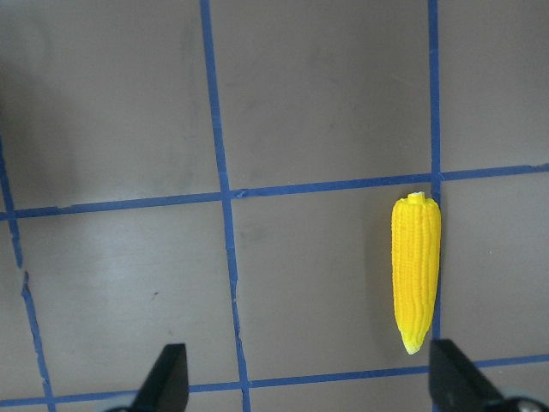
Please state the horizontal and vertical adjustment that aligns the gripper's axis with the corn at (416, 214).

right 13.0 centimetres, up 2.5 centimetres

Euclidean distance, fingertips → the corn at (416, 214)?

28.7 centimetres

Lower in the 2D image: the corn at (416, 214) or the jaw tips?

the jaw tips

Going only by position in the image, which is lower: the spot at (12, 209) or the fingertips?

the fingertips

